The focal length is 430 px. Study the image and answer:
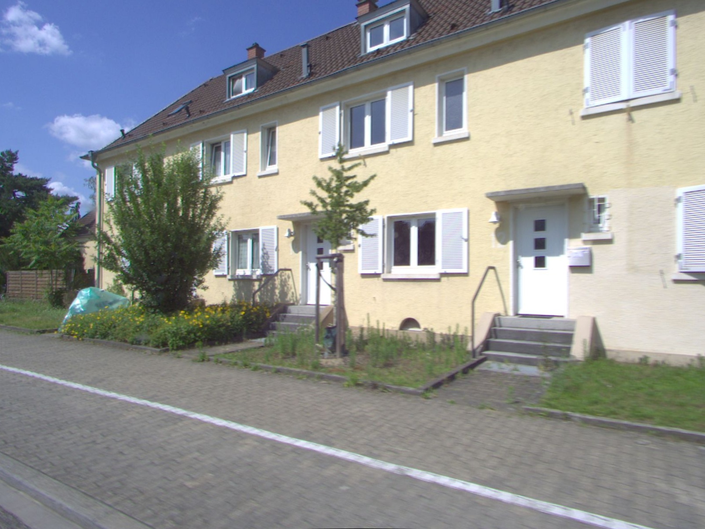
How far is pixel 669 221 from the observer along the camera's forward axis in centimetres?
718

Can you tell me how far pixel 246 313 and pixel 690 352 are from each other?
29.2 ft

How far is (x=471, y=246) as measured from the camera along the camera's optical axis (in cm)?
911

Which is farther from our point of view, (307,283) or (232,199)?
(232,199)

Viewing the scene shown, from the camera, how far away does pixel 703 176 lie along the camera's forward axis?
22.8 ft

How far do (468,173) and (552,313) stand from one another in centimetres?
324

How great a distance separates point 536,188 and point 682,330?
3.37 m

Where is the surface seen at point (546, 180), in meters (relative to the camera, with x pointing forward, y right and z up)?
(8.29, 3.73, 1.55)

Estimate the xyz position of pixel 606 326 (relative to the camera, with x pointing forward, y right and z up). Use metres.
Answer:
(7.64, 4.53, -1.06)

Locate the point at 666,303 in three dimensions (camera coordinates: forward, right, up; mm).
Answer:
(7135, 5245, -632)

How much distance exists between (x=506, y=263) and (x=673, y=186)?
299 centimetres

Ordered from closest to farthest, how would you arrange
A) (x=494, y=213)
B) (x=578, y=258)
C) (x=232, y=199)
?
(x=578, y=258) < (x=494, y=213) < (x=232, y=199)

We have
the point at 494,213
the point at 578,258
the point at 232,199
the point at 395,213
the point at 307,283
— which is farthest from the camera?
the point at 232,199

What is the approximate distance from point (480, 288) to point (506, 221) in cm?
160

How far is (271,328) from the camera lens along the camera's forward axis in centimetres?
1101

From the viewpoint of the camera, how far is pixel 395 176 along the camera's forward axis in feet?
33.5

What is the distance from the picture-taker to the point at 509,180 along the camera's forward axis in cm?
870

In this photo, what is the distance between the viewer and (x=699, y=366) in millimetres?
6630

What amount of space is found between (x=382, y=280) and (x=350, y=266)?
3.25 feet

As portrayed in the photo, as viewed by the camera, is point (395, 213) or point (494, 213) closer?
point (494, 213)

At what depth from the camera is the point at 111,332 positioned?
1001 cm

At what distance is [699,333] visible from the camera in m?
6.89

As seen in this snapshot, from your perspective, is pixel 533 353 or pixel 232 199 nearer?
pixel 533 353
